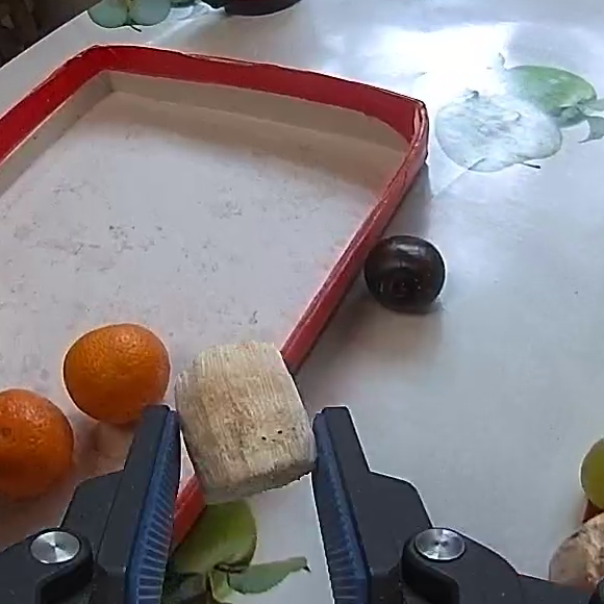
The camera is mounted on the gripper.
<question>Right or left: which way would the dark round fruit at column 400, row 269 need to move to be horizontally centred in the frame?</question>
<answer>left</answer>
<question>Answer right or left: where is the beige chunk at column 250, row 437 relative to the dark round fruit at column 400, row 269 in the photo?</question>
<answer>left</answer>
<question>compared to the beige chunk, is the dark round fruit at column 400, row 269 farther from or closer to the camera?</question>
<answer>farther</answer>
